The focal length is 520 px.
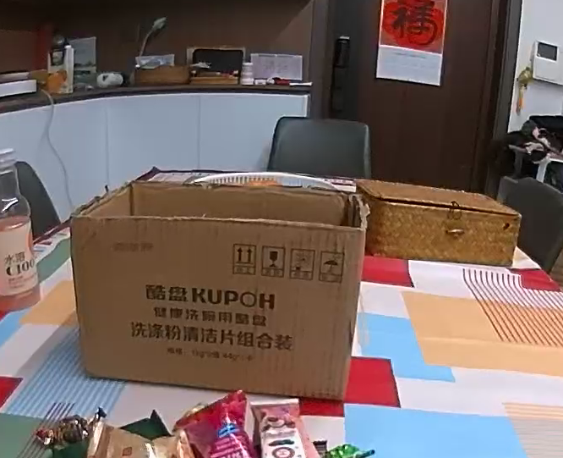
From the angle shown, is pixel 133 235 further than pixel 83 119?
No

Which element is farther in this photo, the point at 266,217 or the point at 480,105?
the point at 480,105

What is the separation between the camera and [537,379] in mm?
471

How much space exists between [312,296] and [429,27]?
2525 mm

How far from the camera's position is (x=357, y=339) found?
1.744ft

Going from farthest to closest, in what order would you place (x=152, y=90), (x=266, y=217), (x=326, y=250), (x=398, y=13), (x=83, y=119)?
(x=398, y=13) → (x=152, y=90) → (x=83, y=119) → (x=266, y=217) → (x=326, y=250)

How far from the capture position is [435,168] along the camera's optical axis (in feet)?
8.917

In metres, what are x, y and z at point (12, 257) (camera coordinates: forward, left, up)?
(0.568, 0.320, -0.016)

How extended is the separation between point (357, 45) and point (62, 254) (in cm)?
218.4

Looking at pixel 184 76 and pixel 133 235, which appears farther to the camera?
pixel 184 76

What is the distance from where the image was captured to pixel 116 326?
417 millimetres

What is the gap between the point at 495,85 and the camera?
248.4 centimetres

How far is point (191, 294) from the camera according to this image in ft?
1.314

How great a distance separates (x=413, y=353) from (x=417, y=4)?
2455 millimetres

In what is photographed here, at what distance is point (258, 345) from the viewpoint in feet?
1.335

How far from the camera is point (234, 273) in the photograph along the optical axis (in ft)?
1.287

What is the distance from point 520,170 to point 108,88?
194.4 centimetres

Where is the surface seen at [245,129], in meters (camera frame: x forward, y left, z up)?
(2.275, 0.156, 0.442)

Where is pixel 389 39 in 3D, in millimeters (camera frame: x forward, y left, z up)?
(2563, -532, 1014)

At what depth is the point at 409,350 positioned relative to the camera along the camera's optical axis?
20.40 inches

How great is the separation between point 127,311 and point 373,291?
354mm

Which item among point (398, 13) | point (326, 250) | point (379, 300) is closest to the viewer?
point (326, 250)

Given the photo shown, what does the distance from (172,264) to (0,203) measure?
306mm
